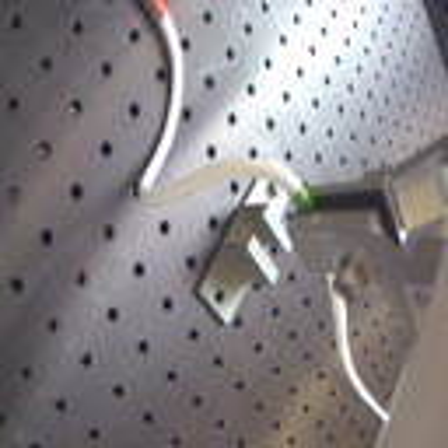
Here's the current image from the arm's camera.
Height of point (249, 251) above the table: 3 centimeters
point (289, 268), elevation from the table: 0 centimeters
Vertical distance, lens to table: 19 centimeters
